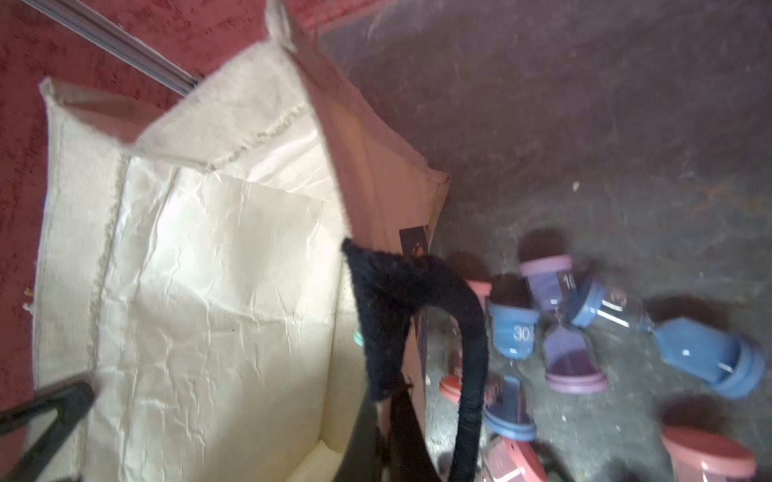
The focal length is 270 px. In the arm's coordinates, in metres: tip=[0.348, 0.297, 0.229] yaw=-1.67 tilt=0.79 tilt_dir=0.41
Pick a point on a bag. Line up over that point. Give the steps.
Bag: pixel (207, 201)
Going straight down, the gripper lands at: (472, 329)
Error right in the image ≈ -0.153 m
Error up in the image ≈ 0.092 m
Image right, in the arm's axes = (cos(yaw), sin(yaw)) = (cos(-1.67), sin(-1.67)) = (-0.099, -0.995)
Image up, in the arm's axes = (-sin(yaw), cos(yaw)) = (0.995, -0.099)
Move = error right × image right + error up × image up = -0.153 × (-0.099, -0.995) + 0.092 × (0.995, -0.099) = (0.107, 0.143) m
Goal = tip + move = (0.348, 0.297) + (0.107, 0.143) = (0.455, 0.440) m
Length of the move = √(0.107² + 0.143²) = 0.179 m
Already lined up (within 0.02 m)? 0.179 ≥ 0.02, so no
